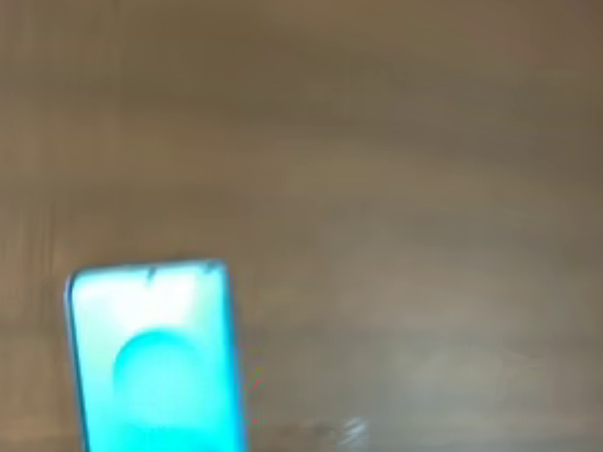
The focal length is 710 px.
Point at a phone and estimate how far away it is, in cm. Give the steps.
Pixel: (149, 308)
Endpoints: (84, 445), (243, 426)
Size in the image = √((243 − 84)² + (445 − 426)²) = 160 px
Real size ≈ 6.9 cm
Depth = focal length × real size ÷ size in the image = 710 × 6.9 ÷ 160 = 30.6 cm
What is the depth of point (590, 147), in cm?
41.5
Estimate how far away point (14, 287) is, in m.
0.281
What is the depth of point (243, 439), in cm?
32.0
